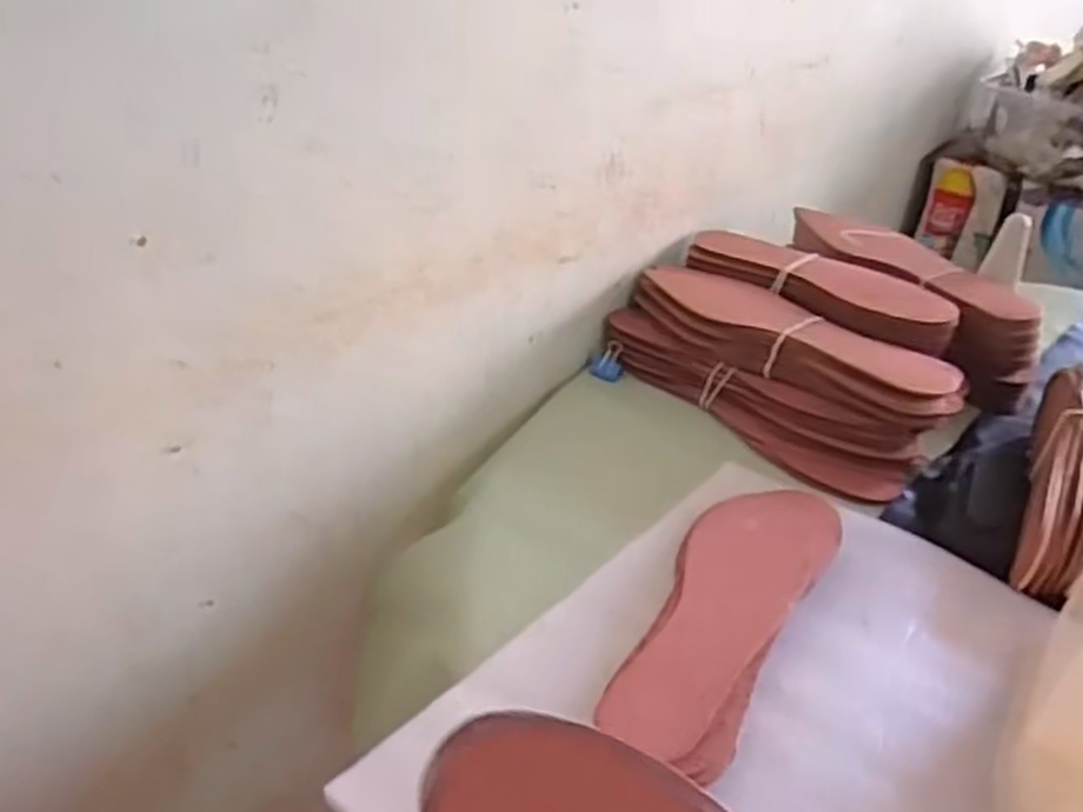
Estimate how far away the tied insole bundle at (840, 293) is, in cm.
74.3
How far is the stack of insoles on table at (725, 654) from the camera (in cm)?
49.9
